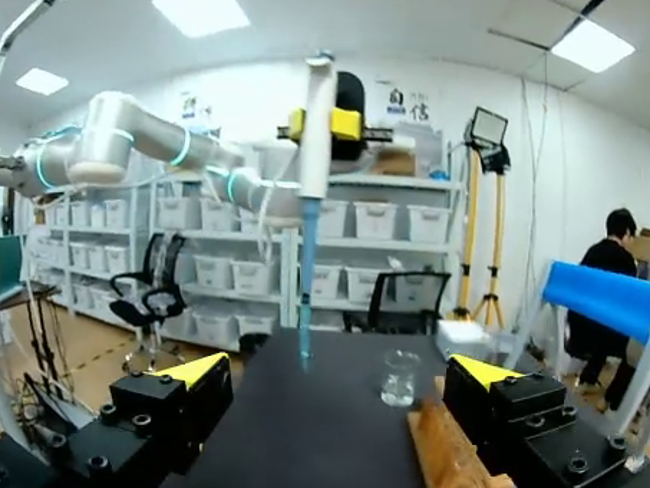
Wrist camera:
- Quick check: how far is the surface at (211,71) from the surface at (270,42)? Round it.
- 0.7 m
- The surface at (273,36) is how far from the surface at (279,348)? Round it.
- 2.5 m
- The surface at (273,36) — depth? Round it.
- 2.1 m
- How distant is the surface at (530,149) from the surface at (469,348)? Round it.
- 2.5 m
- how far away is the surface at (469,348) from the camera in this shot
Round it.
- 0.6 m
